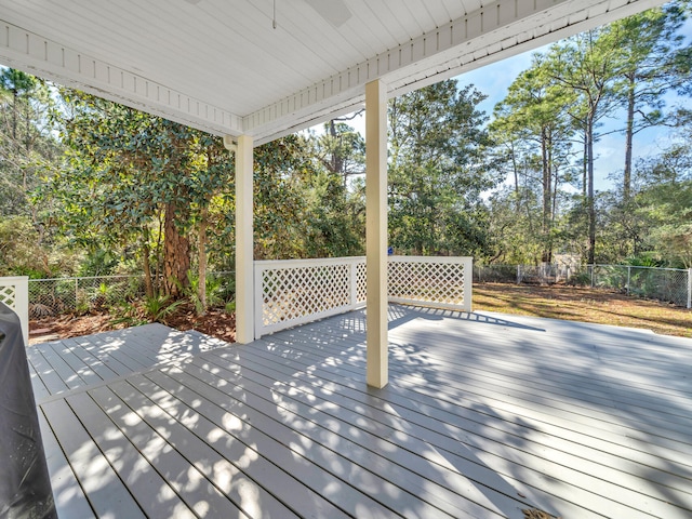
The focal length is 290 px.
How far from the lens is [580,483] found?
4.76 ft

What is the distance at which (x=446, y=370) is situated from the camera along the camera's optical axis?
284 centimetres

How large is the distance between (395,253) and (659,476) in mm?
8315

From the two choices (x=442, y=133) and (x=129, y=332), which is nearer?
(x=129, y=332)

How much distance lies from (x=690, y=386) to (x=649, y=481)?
178 centimetres

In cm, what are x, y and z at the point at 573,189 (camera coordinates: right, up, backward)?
(922, 282, -1157)

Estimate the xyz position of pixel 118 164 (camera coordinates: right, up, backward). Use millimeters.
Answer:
(-3900, 1621, -4895)

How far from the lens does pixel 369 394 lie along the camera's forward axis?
238cm

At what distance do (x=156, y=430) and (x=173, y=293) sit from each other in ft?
15.1

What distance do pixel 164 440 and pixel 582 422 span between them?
2779 millimetres

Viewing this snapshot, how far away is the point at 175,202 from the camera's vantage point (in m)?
4.77

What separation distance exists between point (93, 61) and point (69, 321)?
5838 mm

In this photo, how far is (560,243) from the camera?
35.3 ft

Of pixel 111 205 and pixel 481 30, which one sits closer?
pixel 481 30

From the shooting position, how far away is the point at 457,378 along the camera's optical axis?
104 inches

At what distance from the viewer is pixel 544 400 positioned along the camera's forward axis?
2.26 meters

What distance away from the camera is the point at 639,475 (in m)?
1.51

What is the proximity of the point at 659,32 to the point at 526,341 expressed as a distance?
12.1 metres

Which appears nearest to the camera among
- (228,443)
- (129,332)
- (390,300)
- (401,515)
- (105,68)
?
(401,515)

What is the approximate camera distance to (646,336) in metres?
3.83

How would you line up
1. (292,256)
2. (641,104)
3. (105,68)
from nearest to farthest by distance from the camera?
(105,68) → (292,256) → (641,104)

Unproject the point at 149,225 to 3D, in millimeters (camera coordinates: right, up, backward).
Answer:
(-4082, 708, -5941)
